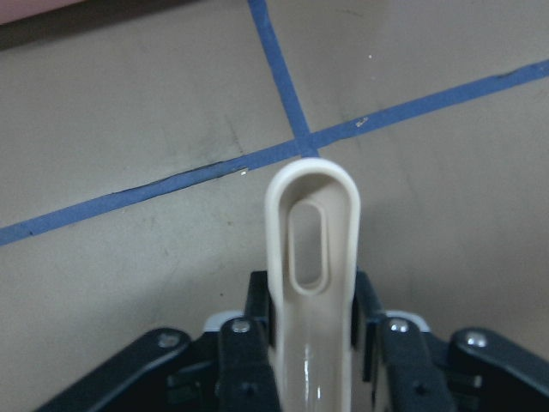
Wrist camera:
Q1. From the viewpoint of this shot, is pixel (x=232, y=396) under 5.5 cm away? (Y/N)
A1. N

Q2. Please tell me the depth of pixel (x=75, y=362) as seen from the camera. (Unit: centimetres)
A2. 21.9

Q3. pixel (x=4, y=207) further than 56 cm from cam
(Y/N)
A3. N

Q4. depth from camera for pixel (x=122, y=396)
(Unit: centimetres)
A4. 8.5

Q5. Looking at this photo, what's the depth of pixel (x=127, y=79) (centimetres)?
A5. 23.9

